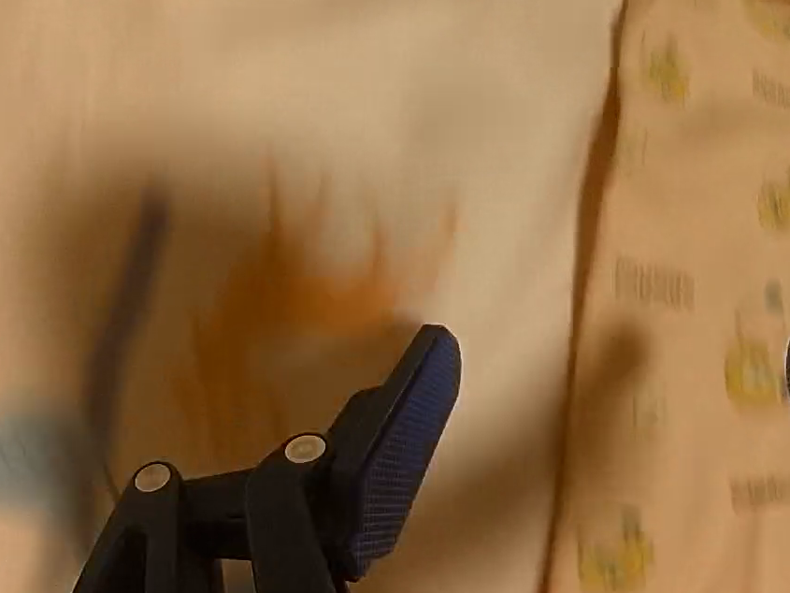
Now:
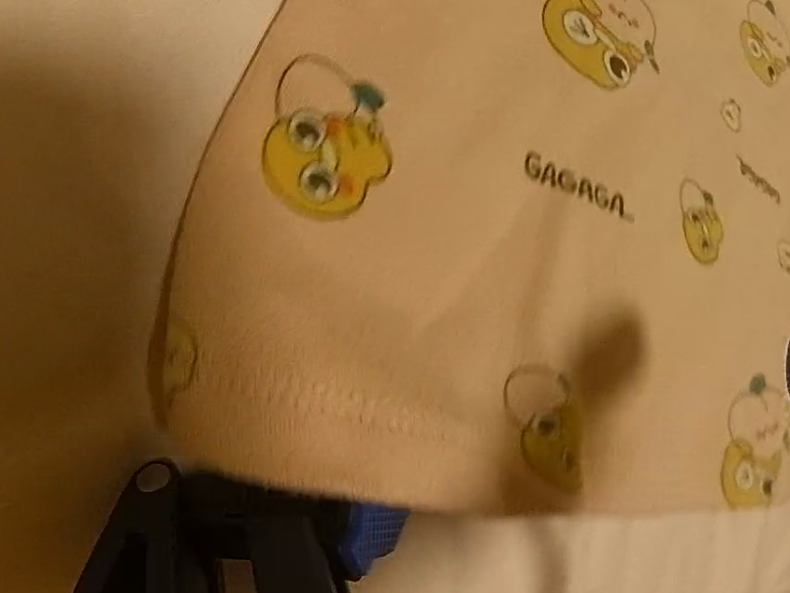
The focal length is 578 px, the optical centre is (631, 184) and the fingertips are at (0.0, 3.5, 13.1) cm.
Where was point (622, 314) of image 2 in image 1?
out of view
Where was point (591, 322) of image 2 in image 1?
[783, 578]
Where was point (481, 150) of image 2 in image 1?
[703, 507]
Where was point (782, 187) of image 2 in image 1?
out of view
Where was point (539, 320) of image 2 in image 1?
out of view
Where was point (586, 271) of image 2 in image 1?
[778, 547]
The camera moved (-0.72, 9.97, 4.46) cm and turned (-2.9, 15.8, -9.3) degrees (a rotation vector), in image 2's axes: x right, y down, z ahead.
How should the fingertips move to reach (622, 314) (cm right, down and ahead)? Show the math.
In image 1: out of view, so can't triangulate
Estimated depth ≈ 14.3 cm
Right of the camera = (x − centre x) × depth ÷ focal length = (622 − 631) × 14.3 ÷ 578 = -0.2 cm
Down from the camera = (y − centre y) × depth ÷ focal length = (314 − 184) × 14.3 ÷ 578 = 3.2 cm
Offset = (right, down, depth) − fingertips = (-0.2, 3.2, 14.3) − (0.0, 3.5, 13.1) = (-0.2, -0.3, 1.2) cm
Between the fingers? maybe
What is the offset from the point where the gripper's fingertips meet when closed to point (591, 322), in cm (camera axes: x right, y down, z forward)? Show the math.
In image 1: (783, 578)
Lens distortion: too large to triangulate
Estimated depth ≈ 13.3 cm
Right of the camera = (x − centre x) × depth ÷ focal length = (591 − 631) × 13.3 ÷ 578 = -0.9 cm
Down from the camera = (y − centre y) × depth ÷ focal length = (322 − 184) × 13.3 ÷ 578 = 3.2 cm
Offset = (right, down, depth) − fingertips = (-0.9, 3.2, 13.3) − (0.0, 3.5, 13.1) = (-0.9, -0.3, 0.2) cm
Between the fingers? yes
